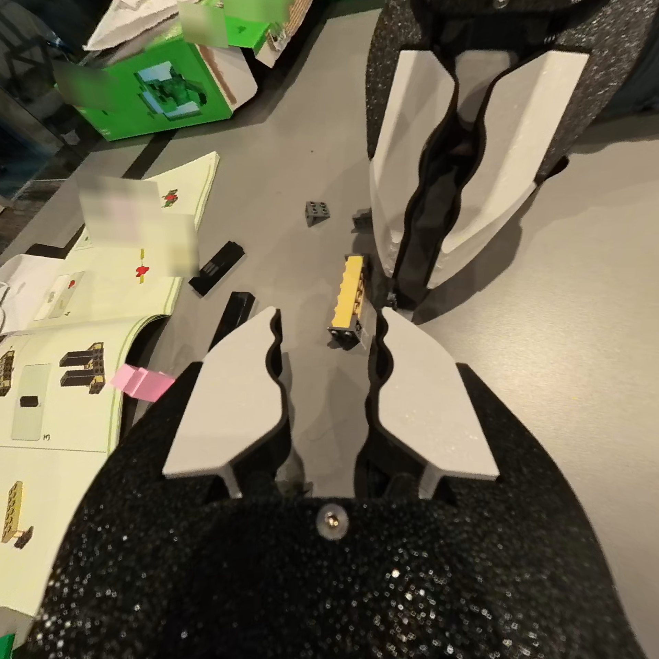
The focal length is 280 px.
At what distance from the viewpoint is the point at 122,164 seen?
0.389 m

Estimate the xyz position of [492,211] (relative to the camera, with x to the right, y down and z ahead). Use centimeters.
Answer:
(6.7, -4.9, 11.4)

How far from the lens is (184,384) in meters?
0.083

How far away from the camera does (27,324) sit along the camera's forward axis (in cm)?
27.9

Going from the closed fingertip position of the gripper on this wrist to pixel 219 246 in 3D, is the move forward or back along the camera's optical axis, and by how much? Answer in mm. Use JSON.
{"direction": "forward", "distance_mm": 99}

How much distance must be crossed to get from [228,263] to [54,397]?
15.6 cm

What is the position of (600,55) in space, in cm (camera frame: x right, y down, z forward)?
(9.3, -9.3, 9.4)

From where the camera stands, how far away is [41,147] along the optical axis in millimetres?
2574

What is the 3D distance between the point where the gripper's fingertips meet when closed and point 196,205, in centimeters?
22.2

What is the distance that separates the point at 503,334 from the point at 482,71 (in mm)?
119

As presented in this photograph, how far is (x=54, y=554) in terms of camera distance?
0.164m

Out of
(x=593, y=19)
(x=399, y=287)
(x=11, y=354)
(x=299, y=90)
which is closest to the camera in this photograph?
(x=593, y=19)

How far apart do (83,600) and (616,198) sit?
250mm

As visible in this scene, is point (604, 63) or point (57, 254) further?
point (57, 254)

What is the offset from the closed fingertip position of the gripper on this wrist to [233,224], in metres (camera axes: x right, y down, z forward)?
(-0.086, -0.085, 0.106)

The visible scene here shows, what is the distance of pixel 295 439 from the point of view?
152mm

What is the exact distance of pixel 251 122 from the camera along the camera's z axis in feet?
1.052

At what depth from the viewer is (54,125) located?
2201 millimetres

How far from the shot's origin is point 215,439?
0.068 m

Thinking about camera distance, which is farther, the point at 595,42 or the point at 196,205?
the point at 196,205

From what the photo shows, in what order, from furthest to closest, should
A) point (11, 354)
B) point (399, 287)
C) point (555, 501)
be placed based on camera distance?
1. point (11, 354)
2. point (399, 287)
3. point (555, 501)

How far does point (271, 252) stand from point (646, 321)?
0.719 feet

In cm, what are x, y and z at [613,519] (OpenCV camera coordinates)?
(10.5, 7.0, 10.2)

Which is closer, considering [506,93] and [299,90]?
[506,93]

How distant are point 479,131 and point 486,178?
1.9 centimetres

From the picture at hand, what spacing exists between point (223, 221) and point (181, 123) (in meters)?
0.220

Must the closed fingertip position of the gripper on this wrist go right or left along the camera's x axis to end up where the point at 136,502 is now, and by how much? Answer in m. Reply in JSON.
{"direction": "left", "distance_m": 0.039}
